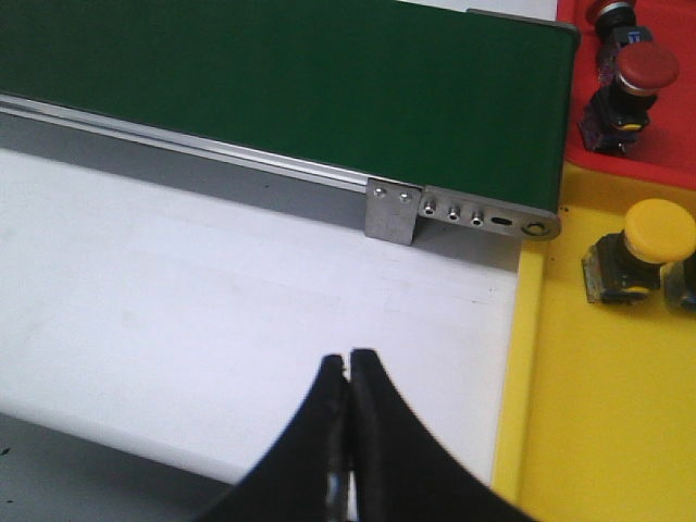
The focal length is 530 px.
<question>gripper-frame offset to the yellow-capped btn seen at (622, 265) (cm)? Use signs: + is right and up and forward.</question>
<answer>15.7, -4.9, 19.4</answer>
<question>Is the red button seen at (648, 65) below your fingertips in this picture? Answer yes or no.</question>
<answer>No.</answer>
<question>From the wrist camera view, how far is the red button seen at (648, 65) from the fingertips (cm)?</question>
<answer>33.0</answer>
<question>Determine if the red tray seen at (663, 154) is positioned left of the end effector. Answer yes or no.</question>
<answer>No.</answer>
